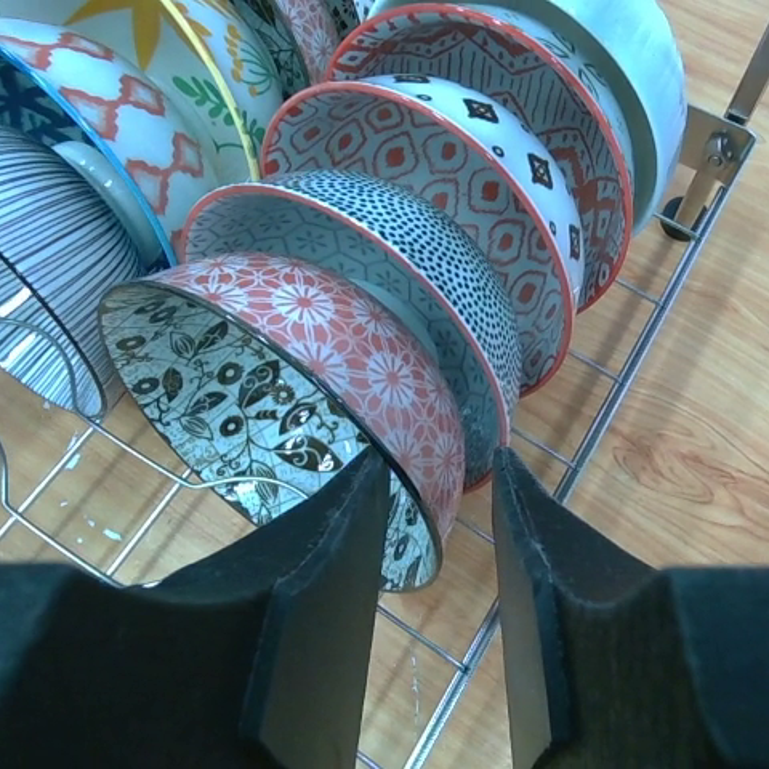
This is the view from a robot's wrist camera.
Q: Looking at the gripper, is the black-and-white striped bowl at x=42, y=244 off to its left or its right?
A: left
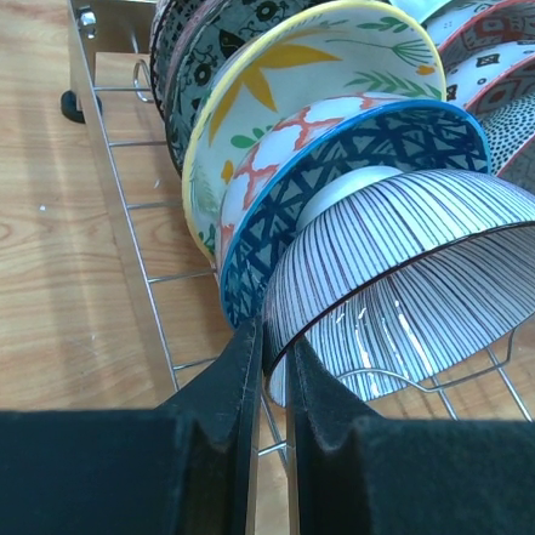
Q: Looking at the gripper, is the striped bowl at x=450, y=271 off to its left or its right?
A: right
